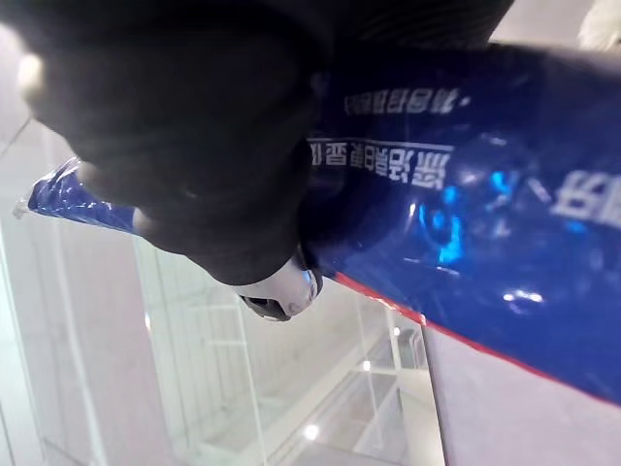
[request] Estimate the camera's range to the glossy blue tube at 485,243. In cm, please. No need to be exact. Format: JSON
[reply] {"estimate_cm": 6}
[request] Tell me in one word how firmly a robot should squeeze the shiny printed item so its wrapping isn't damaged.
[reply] Gently
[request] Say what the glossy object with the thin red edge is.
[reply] It is a blue plastic-looking package printed with white Chinese characters.
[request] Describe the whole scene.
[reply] A black gripper or gloved hand fills the upper part of this tilted close-up, in front of a shiny blue item with white Chinese characters on it. Behind it are pale surfaces and a clear or reflective panel with small bright lights showing in it.
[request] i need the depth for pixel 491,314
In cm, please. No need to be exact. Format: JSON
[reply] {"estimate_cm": 7}
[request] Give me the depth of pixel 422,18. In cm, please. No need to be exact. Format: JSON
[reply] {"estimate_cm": 6}
